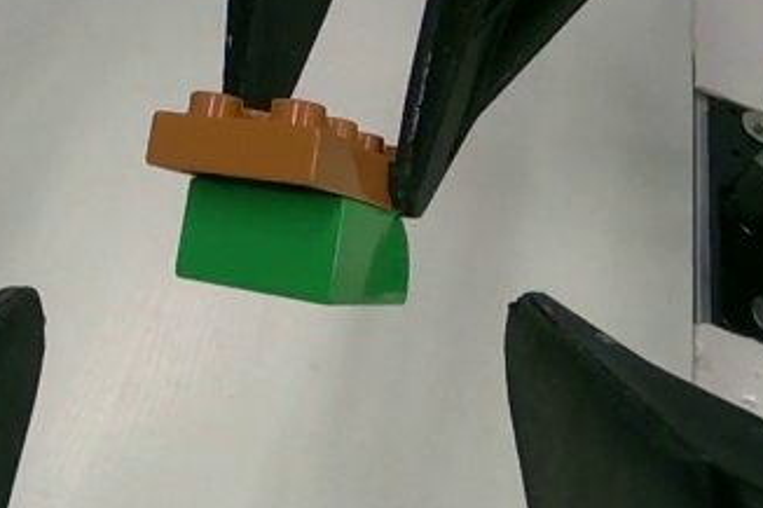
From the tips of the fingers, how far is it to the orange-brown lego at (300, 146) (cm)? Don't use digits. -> Three centimetres
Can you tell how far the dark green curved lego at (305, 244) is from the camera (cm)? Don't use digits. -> Sixteen centimetres
